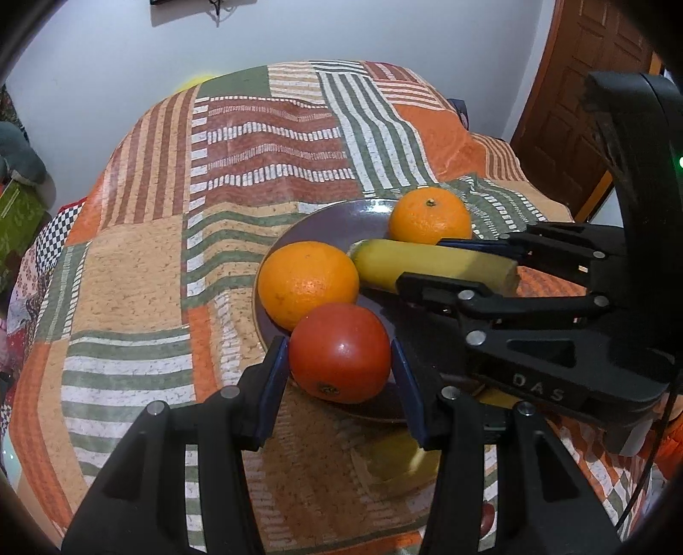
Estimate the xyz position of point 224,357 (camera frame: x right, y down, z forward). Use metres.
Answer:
(-0.078, 0.054, 0.155)

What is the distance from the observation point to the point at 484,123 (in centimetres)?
150.1

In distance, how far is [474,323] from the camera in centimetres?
9.2

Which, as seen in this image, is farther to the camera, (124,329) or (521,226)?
(521,226)

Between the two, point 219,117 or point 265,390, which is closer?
point 265,390

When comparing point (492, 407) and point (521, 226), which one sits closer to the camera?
point (492, 407)

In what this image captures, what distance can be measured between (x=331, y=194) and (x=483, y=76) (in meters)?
1.740

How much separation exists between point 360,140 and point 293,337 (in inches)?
11.17

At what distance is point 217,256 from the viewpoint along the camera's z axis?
195mm

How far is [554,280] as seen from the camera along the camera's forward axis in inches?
7.92

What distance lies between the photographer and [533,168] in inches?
58.48

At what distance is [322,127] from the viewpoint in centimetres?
30.8

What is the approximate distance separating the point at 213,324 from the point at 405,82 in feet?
1.722

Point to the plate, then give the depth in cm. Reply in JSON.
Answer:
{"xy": [327, 224], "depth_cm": 22.8}

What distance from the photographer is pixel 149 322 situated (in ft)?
0.551

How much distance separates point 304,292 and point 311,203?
0.145 meters

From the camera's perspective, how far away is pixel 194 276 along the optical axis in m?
0.197

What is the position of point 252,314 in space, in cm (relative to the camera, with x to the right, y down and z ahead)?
(-6.2, 2.6, 17.1)
